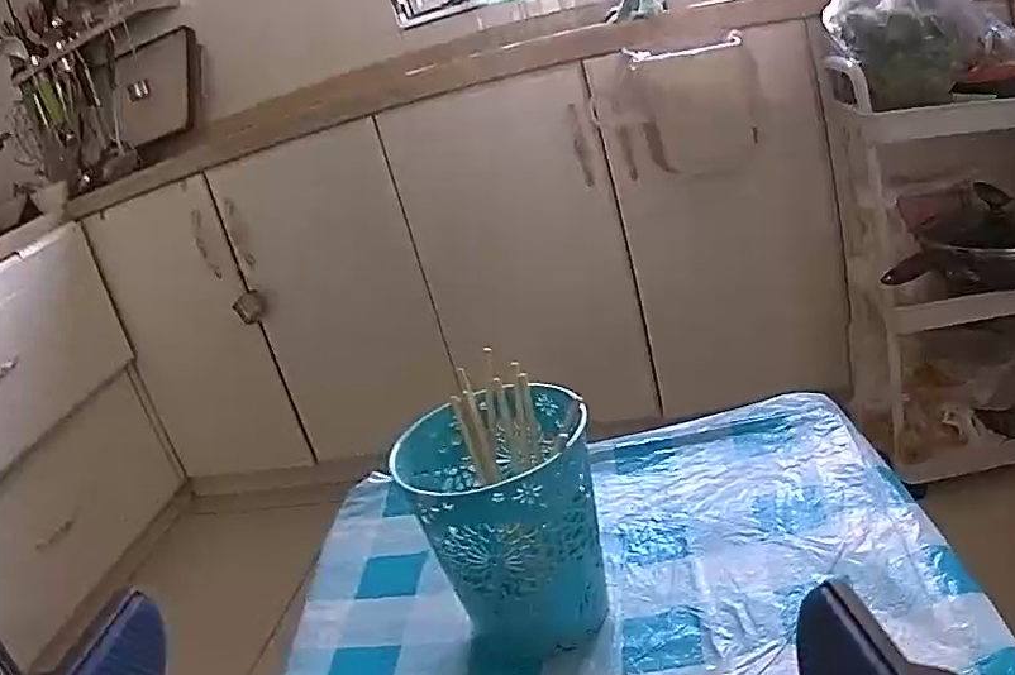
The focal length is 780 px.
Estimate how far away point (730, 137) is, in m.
1.046
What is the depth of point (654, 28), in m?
1.096
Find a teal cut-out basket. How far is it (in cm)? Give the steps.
Pixel: (514, 545)
Edges: (425, 533), (595, 514)
Apparent size = sqrt((595 - 425)^2 + (533 - 514)^2) = 171 px
Physical size ≈ 10.7 cm
Depth = focal length * physical size / apparent size = 780 * 10.7 / 171 = 48.8 cm
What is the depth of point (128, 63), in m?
1.746
